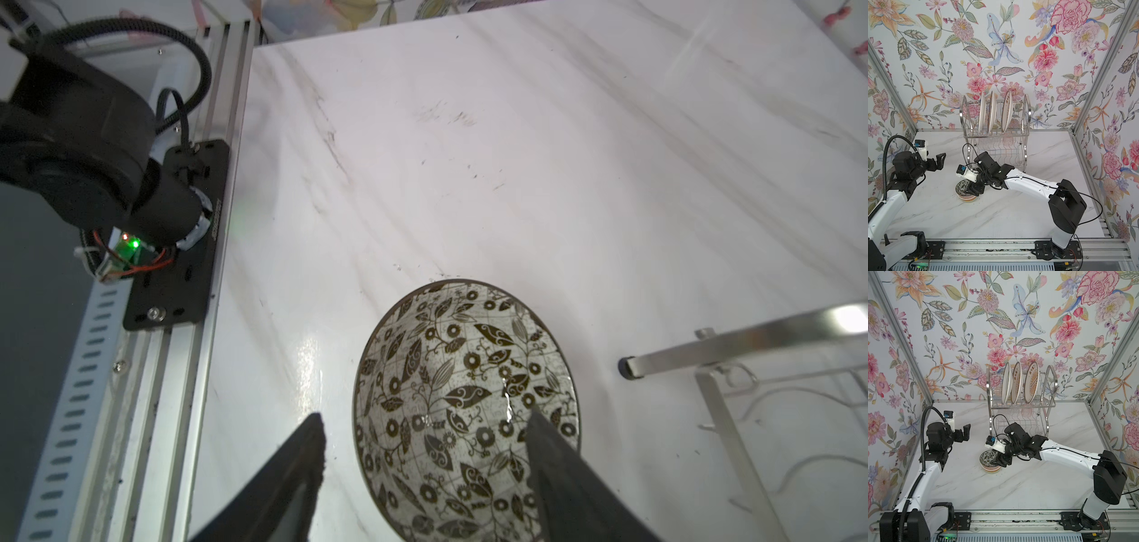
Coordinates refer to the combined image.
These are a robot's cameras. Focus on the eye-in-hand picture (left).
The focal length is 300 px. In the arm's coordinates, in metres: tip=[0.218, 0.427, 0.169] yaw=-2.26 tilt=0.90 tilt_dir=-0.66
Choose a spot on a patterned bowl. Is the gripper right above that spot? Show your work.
Patterned bowl: pixel (451, 375)
Going straight down, the gripper lands at: (425, 418)
Gap right in the picture ≈ 0.017 m
Gap up in the picture ≈ 0.023 m
Picture right, in the arm's axes = (cos(yaw), sin(yaw)) = (cos(-2.26), sin(-2.26)) = (-0.636, -0.772)
Picture up, in the arm's axes = (-sin(yaw), cos(yaw)) = (0.772, -0.636)
Move = gap right × picture right + gap up × picture up = 0.017 × (-0.636, -0.772) + 0.023 × (0.772, -0.636) = (0.007, -0.028) m
Target = tip + move = (0.218, 0.427) + (0.007, -0.028) = (0.225, 0.399) m
Distance to move = √(0.007² + (-0.028)²) = 0.029 m
Lined up (within 0.02 m)? 0.029 ≥ 0.02, so no
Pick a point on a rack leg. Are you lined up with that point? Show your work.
Rack leg: pixel (629, 368)
Going straight down, the gripper lands at: (425, 418)
Gap right in the picture ≈ 0.155 m
Gap up in the picture ≈ 0.029 m
Picture right, in the arm's axes = (cos(yaw), sin(yaw)) = (cos(-2.26), sin(-2.26)) = (-0.636, -0.772)
Picture up, in the arm's axes = (-sin(yaw), cos(yaw)) = (0.772, -0.636)
Move = gap right × picture right + gap up × picture up = 0.155 × (-0.636, -0.772) + 0.029 × (0.772, -0.636) = (-0.076, -0.138) m
Target = tip + move = (0.218, 0.427) + (-0.076, -0.138) = (0.142, 0.289) m
Distance to move = √((-0.076)² + (-0.138)²) = 0.158 m
Lined up (within 0.02 m)? 0.158 ≥ 0.02, so no
